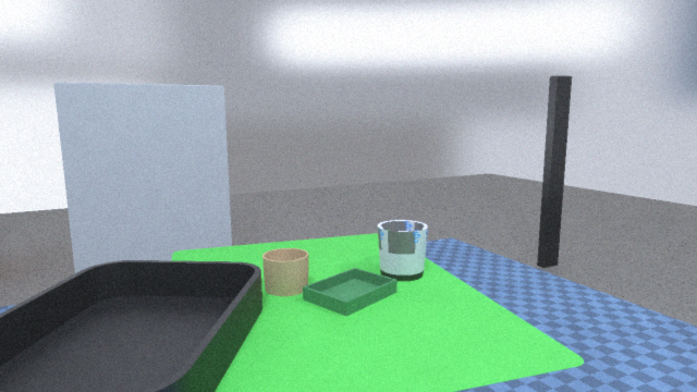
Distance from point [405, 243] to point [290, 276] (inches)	6.6 in
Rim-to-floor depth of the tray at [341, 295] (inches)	0.6 in
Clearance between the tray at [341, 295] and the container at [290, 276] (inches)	0.7 in
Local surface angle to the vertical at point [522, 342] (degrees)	90°
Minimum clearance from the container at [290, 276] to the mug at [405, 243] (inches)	4.3 in
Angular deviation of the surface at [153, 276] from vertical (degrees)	0°
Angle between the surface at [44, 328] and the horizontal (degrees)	89°
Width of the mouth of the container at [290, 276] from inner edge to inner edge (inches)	2.3 in
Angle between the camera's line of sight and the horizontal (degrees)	10°
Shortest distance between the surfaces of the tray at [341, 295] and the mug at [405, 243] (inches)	1.2 in
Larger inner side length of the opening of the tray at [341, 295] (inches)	3.8 in
